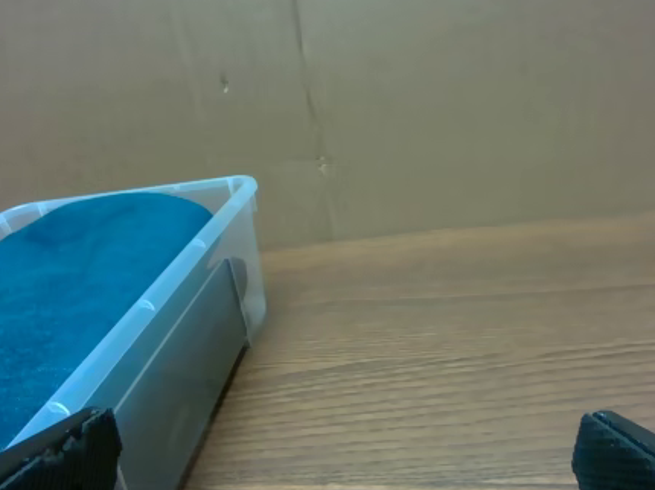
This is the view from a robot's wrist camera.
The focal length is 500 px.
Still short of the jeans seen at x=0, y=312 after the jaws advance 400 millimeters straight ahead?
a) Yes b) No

b

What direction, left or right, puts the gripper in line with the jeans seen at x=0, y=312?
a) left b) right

a

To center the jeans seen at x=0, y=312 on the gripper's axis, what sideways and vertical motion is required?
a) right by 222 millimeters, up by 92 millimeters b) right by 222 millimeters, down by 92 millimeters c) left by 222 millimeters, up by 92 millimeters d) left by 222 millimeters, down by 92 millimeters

d

